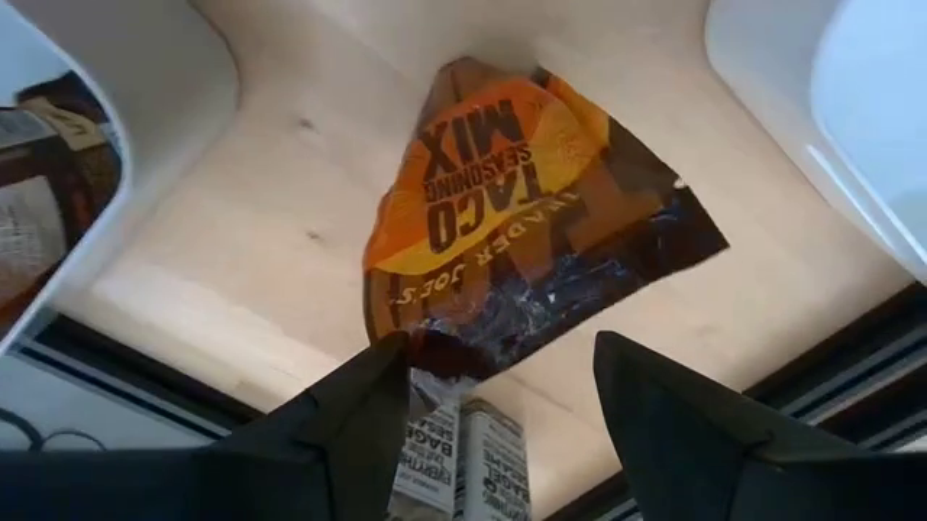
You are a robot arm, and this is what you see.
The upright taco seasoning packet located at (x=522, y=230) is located 1.1 inches from the end effector's fingertips.
